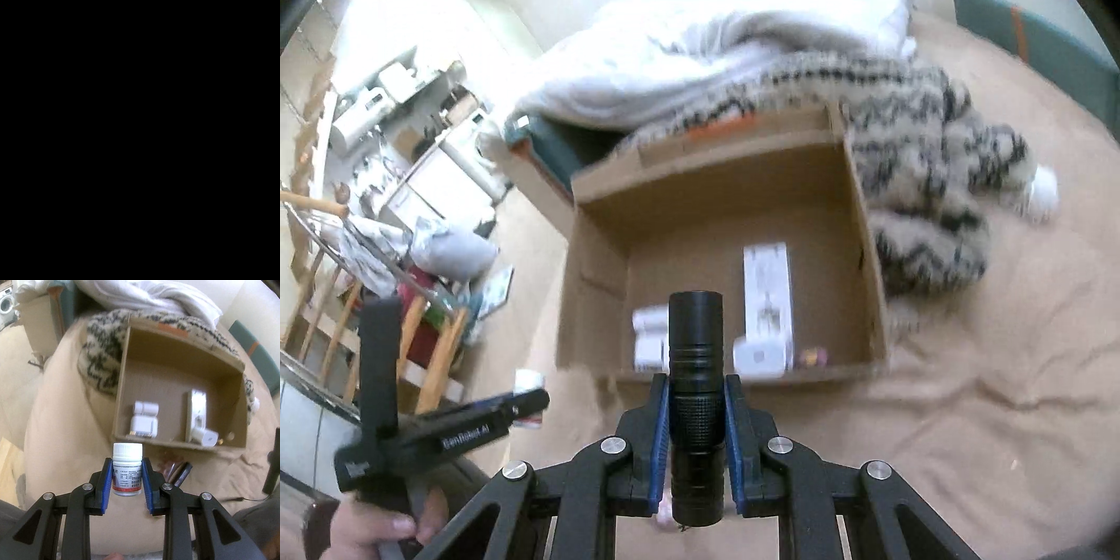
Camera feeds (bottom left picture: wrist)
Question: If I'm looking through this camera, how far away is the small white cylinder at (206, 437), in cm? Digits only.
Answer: 23.1

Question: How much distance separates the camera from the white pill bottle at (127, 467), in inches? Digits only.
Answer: 4.1

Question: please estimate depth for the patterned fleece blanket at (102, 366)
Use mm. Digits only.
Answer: 249

